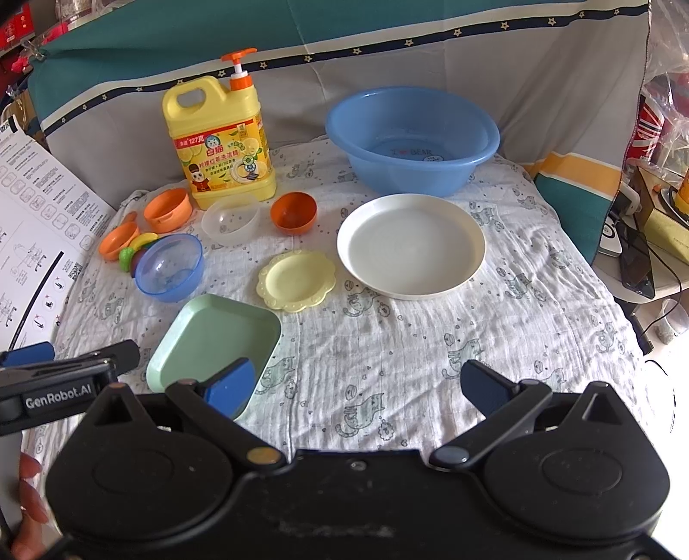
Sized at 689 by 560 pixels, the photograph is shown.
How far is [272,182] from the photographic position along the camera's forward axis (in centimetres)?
50.1

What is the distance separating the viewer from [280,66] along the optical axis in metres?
0.493

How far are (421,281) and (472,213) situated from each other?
15.9cm

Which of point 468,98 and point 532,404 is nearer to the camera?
point 532,404

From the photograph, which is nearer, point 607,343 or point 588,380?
point 588,380

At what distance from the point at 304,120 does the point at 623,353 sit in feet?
2.094

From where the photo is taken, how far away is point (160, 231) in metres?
0.469

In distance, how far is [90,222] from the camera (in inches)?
21.69

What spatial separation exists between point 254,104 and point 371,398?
0.418 meters

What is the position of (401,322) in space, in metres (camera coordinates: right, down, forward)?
(0.048, 0.040, 0.339)

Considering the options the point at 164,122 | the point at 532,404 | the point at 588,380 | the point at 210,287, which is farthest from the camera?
the point at 164,122

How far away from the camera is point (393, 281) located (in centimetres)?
37.6

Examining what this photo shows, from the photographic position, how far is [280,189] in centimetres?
52.5

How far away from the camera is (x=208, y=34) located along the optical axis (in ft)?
1.340

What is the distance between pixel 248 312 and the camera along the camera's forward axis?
1.154 feet

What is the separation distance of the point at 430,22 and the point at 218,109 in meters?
0.373

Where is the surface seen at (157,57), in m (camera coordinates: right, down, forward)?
(-0.403, -0.460, 0.430)

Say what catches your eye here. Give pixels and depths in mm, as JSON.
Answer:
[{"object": "green plate", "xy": [215, 340], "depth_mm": 338}, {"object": "blue basin", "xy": [411, 138], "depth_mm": 573}, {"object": "white round plate", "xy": [411, 245], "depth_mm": 413}, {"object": "yellow scalloped plate", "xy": [296, 280], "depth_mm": 390}]
